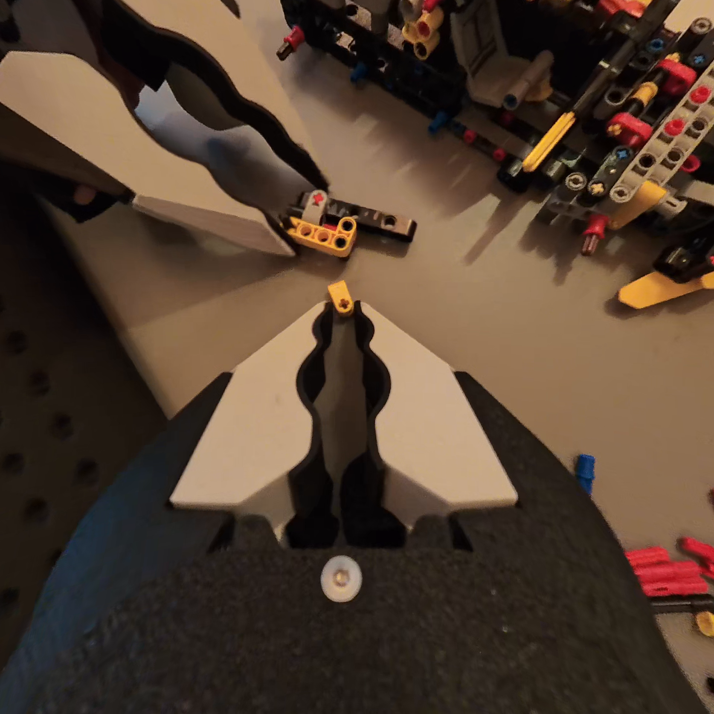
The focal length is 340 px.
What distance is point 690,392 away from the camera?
14.2cm

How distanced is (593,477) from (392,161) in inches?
6.29

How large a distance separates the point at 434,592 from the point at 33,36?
0.18 m

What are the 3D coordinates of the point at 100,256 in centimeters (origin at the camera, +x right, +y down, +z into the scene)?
(-12.7, -5.0, 16.4)

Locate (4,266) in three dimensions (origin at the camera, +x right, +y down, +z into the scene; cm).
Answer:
(-15.6, -4.1, 14.6)

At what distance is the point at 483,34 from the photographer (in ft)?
0.45

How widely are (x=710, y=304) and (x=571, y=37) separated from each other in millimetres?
120

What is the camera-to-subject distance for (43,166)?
0.311 feet

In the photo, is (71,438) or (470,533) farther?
(71,438)

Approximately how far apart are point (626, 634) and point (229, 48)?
7.10 inches

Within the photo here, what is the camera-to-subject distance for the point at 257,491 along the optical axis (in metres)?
0.07

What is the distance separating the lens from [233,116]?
0.13 meters

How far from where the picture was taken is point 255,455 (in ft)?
0.24

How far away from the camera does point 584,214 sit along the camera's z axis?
13.9 cm

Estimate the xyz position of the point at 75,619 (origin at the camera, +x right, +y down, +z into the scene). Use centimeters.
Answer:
(-4.0, 3.7, 5.0)

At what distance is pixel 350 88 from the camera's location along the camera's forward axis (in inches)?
6.60

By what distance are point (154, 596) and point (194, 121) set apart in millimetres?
205

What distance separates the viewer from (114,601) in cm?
5.1

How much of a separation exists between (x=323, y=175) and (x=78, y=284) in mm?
126

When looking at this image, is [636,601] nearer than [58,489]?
Yes

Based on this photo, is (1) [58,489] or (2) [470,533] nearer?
(2) [470,533]
